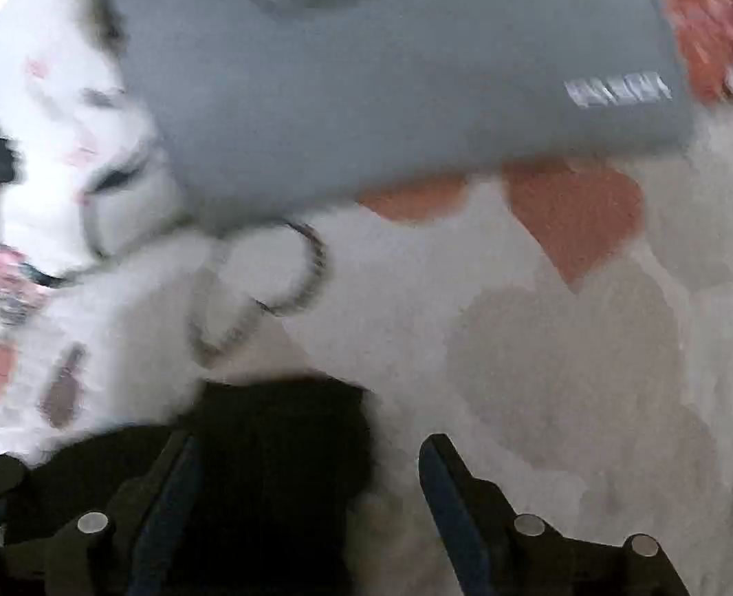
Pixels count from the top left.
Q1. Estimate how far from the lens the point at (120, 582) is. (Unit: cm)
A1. Somewhere near 5.3 centimetres.

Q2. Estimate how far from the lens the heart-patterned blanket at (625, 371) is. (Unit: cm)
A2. Somewhere near 16.4 centimetres.

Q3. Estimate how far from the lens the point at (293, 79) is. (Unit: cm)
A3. Somewhere near 24.7 centimetres.

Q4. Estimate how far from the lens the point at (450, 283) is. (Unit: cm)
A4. Somewhere near 22.1 centimetres.

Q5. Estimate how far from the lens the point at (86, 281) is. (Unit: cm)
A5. Somewhere near 36.1 centimetres.

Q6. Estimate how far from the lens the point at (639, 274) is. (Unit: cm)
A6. Somewhere near 18.6 centimetres.

